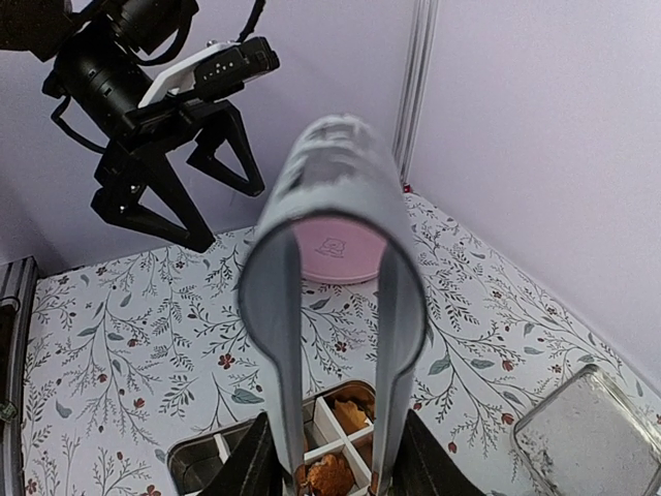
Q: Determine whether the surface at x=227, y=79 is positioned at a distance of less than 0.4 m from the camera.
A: yes
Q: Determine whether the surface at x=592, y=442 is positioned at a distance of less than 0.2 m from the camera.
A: no
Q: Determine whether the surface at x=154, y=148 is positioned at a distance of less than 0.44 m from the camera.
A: yes
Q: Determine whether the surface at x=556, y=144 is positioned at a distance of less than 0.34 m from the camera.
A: no
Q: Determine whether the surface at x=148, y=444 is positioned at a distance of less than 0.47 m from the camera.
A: yes
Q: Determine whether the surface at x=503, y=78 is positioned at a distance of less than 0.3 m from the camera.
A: no
